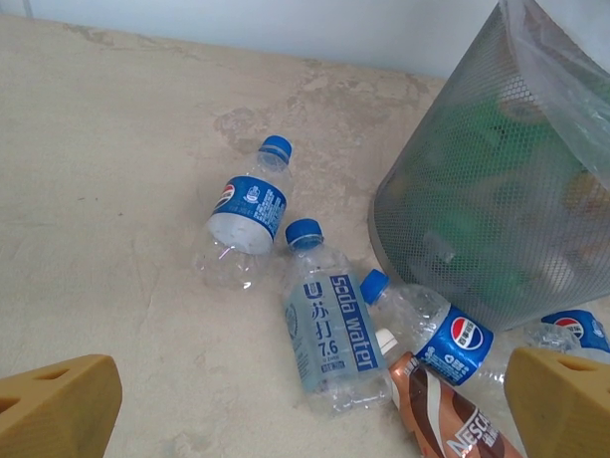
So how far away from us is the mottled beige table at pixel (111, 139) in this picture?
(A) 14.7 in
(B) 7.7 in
(A) 14.7 in

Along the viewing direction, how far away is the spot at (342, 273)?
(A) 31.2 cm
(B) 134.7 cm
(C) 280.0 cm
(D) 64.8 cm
(A) 31.2 cm

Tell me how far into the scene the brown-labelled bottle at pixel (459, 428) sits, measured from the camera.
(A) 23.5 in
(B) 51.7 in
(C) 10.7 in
(C) 10.7 in

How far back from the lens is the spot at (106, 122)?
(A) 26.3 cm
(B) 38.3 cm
(B) 38.3 cm

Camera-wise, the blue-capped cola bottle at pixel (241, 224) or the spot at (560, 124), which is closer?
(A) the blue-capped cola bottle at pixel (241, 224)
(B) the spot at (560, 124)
(B) the spot at (560, 124)

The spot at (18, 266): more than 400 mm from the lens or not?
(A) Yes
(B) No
(B) No

